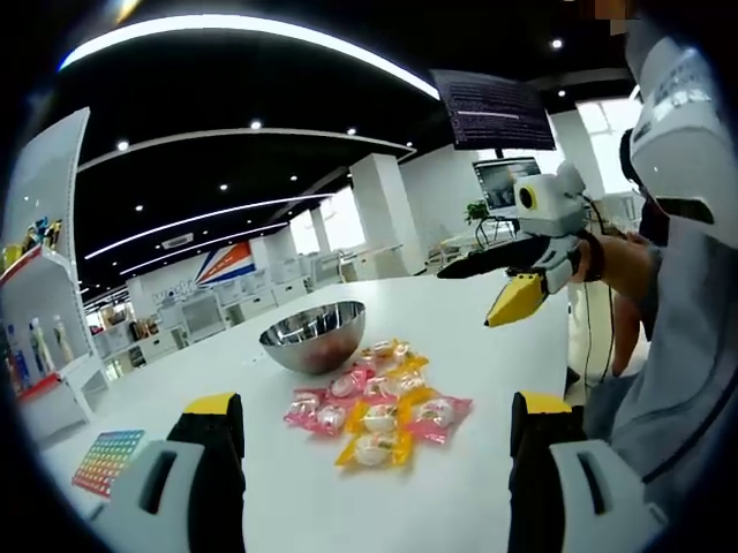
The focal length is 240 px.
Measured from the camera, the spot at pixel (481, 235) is 85 inches away.
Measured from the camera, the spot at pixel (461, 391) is 10 inches away.
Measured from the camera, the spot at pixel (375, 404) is 10 inches away.
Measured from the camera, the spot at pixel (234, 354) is 24 inches away.
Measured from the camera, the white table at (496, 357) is 12 inches away.
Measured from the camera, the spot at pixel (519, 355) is 11 inches away.
